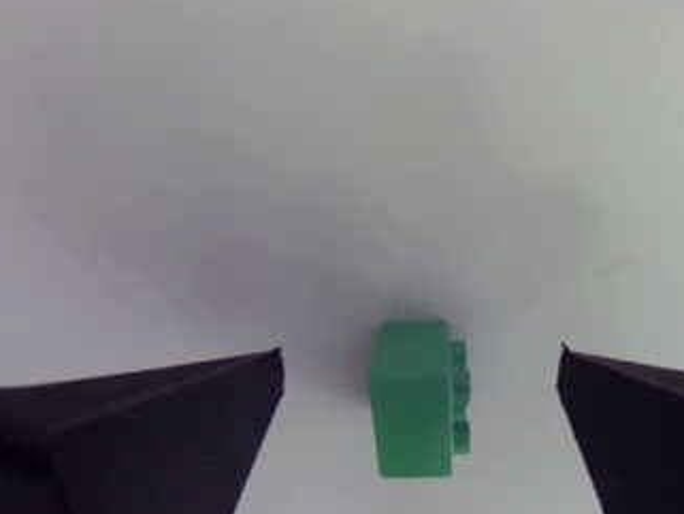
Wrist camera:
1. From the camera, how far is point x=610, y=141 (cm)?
11.2 centimetres
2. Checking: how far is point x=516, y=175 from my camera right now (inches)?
4.7 inches
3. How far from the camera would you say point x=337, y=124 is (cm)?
12.5 centimetres
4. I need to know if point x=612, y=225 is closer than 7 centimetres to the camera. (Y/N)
N
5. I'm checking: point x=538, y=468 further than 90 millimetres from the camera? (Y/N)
Y
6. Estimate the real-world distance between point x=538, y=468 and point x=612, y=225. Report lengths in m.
0.087 metres
